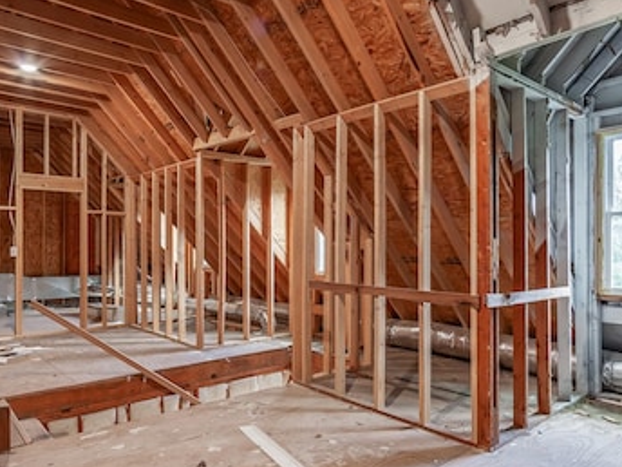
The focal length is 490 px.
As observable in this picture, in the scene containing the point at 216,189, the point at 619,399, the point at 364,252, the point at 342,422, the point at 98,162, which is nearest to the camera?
the point at 342,422

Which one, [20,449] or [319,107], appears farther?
[319,107]

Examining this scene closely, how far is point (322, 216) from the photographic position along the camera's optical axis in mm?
5609

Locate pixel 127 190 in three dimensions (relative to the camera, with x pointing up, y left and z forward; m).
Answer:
(0.65, 2.87, 7.35)

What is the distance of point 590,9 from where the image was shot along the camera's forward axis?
272 cm

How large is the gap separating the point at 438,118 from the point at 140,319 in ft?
18.2

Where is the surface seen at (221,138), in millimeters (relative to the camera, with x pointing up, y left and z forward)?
(1064, 1041, 5503)

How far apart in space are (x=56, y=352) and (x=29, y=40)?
11.0 feet

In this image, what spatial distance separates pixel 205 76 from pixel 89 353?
3.34 meters

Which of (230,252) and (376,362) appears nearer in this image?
(376,362)

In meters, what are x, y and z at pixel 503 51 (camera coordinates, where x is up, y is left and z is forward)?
(1.06, -1.11, 3.09)

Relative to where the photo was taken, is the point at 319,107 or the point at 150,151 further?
the point at 150,151

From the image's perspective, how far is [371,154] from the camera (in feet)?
14.1

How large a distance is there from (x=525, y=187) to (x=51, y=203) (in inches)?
387

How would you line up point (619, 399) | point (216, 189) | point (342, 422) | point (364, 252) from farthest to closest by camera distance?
point (216, 189) > point (364, 252) > point (619, 399) > point (342, 422)

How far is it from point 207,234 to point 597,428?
201 inches

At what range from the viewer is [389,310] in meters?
6.04

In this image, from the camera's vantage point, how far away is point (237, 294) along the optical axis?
8.17 m

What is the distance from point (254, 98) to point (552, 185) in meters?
2.67

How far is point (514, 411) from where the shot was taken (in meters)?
3.53

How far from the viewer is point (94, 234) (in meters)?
10.4

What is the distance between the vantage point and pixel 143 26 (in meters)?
4.42

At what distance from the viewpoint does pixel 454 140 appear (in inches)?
146
